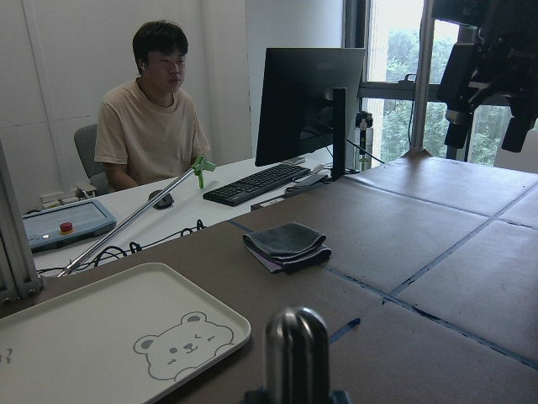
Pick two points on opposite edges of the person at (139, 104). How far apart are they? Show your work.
True size ≈ 36.1 cm
Edge pixels: (98, 113), (188, 95)
Size in pixels = √((188 - 98)² + (113 - 95)²) = 92 px
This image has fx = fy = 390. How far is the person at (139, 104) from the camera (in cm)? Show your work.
Depth = focal length · true size / size in pixels = 390 · 36.1 / 92 = 153.0 cm
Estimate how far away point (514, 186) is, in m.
1.00
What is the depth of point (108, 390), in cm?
41.9
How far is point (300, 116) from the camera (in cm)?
117.8
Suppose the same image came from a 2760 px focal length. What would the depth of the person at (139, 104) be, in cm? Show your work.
Depth = focal length · true size / size in pixels = 2760 · 36.1 / 92 = 1083.0 cm
